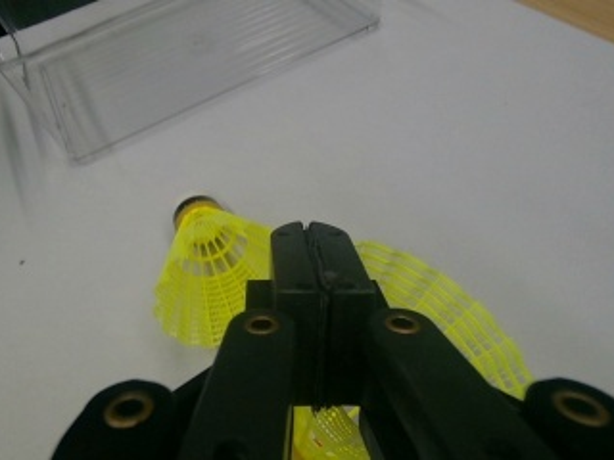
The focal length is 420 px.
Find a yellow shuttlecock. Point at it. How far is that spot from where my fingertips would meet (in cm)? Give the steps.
Where the fingertips would meet: pixel (302, 261), depth ≈ 11.2 cm
Yellow shuttlecock: pixel (217, 257), depth ≈ 20.8 cm
Forward = object depth - fingertip depth = 20.8 - 11.2 = 9.6 cm
Right of the fingertips ≈ -3.4 cm
Down from the fingertips ≈ 0.5 cm
Straight-line distance = sqrt(forward^2 + right^2 + down^2) = sqrt(9.6^2 + (-3.4)^2 + 0.5^2) = 10.2 cm
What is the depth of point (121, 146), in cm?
28.3
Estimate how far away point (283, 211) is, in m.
0.232
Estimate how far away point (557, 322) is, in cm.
17.6
